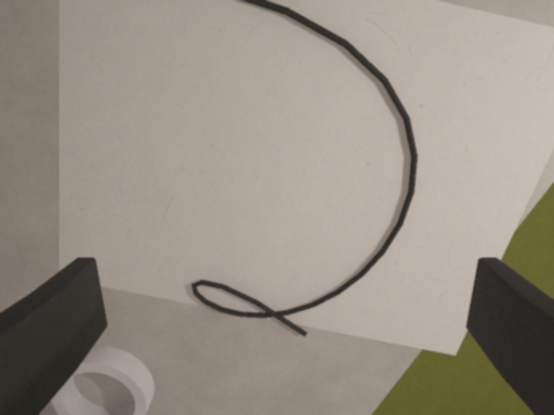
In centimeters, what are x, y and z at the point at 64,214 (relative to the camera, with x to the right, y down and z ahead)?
(-19.0, 0.6, 34.8)

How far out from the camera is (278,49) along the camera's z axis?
0.292 meters

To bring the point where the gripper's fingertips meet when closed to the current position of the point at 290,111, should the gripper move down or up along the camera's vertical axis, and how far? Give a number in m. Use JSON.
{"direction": "up", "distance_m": 0.101}

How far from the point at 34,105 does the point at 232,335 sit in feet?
0.888

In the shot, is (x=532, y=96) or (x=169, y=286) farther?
(x=169, y=286)

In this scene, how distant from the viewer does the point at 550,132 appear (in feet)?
1.004

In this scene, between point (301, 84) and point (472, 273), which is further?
point (472, 273)

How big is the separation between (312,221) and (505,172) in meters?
0.164

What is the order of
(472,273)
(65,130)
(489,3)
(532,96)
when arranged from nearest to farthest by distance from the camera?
(489,3) < (532,96) < (65,130) < (472,273)

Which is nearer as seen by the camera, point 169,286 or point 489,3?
point 489,3

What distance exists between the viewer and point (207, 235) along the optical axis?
0.350 meters

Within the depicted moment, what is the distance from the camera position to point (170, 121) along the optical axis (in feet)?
1.031

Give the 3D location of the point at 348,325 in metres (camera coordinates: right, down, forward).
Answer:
(0.070, 0.116, 0.379)

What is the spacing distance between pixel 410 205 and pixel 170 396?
12.67 inches

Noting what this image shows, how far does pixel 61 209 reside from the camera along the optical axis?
0.346 metres

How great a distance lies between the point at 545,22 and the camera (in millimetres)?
279

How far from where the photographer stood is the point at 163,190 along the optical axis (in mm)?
336

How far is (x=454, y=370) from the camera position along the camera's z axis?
49.45 inches

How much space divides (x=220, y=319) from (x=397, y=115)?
0.819ft

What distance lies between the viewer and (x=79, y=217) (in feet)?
1.143

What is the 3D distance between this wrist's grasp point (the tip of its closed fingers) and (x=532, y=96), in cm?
28.9

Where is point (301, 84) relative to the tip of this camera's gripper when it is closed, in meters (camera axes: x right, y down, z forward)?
(0.016, -0.120, 0.188)

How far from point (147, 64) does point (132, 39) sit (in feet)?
0.066

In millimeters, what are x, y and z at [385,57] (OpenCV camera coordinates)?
(82, -112, 291)

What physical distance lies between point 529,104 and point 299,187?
189mm

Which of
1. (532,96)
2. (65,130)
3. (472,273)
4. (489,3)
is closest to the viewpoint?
(489,3)

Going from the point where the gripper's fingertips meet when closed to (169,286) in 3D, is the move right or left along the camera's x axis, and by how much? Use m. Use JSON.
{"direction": "left", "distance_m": 0.105}
